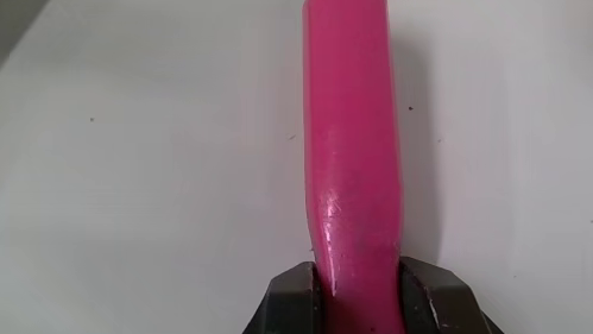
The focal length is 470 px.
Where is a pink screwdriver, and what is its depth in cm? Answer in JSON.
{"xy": [354, 191], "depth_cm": 9.2}
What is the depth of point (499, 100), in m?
0.114
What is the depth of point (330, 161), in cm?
9.4
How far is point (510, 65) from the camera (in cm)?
11.8
